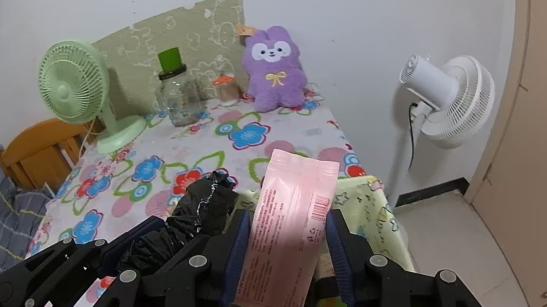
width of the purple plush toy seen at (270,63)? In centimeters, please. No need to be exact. About 12 centimeters
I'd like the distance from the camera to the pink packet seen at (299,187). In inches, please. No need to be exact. About 5 inches
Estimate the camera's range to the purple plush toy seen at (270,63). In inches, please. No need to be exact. About 20 inches
